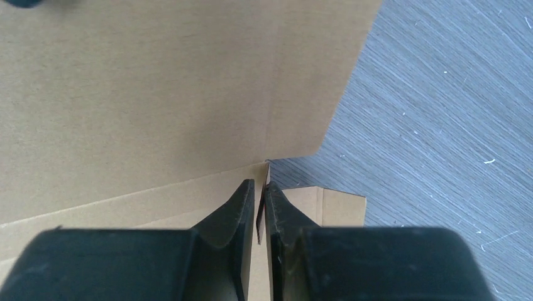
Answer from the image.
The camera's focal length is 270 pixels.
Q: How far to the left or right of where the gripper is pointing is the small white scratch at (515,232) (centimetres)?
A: right by 26.6 cm
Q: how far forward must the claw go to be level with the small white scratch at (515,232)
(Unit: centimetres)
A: 3.4 cm
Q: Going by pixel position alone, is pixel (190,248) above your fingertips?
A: no
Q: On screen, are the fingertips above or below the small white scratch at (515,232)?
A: above
